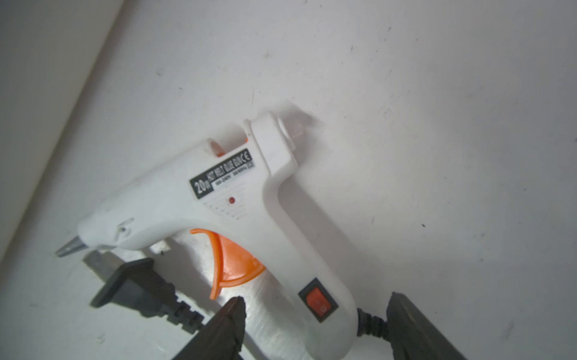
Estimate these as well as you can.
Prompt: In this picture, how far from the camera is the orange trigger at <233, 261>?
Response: 110 millimeters.

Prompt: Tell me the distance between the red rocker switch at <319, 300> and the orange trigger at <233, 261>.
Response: 49 millimeters.

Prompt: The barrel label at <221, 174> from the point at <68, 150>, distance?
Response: 93 millimeters.

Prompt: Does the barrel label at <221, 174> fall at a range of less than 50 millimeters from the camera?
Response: No.

